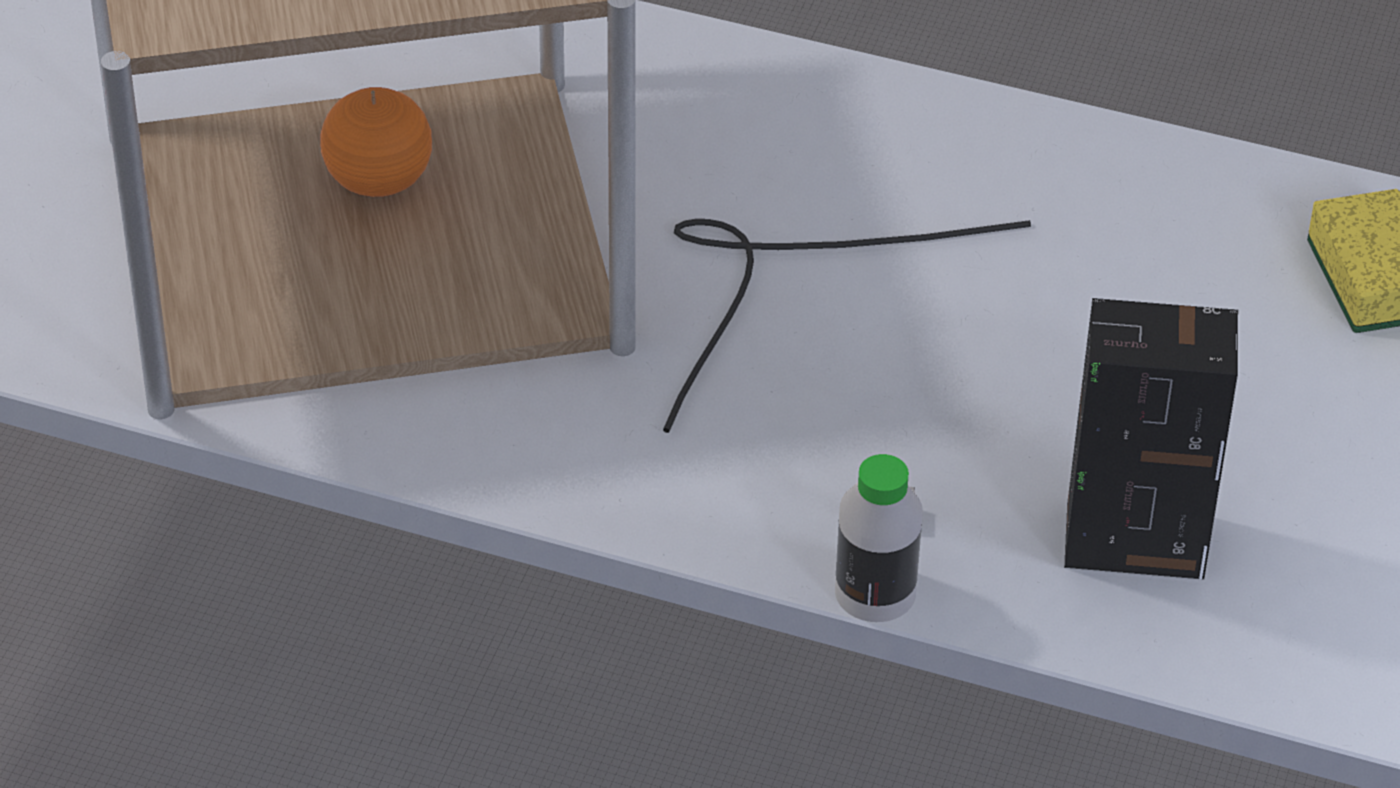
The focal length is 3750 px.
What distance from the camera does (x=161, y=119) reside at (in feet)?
8.56

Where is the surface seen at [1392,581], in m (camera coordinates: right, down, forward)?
(0.429, 0.116, 2.326)

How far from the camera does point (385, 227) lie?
8.263ft

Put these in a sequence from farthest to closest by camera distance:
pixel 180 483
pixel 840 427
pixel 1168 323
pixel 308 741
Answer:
pixel 180 483
pixel 308 741
pixel 840 427
pixel 1168 323

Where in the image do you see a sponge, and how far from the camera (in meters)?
(1361, 255), 2.477 meters

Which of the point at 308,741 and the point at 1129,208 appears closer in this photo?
the point at 1129,208

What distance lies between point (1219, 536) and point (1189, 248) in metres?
0.26

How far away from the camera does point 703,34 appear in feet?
8.79

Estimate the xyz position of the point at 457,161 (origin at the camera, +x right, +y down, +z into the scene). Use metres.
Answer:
(-0.166, -0.159, 2.565)

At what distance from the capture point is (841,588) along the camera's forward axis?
2.29m

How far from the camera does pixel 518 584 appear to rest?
337.0 cm

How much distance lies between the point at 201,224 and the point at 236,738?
83.6cm

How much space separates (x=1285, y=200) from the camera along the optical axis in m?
2.57

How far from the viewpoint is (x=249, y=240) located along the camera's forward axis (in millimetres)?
2508

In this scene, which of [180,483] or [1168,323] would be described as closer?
[1168,323]

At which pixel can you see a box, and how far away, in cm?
[1150,437], 223.9 cm

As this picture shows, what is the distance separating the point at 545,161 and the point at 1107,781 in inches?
36.92

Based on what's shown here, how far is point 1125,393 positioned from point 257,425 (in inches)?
22.40

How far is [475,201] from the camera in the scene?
99.90 inches
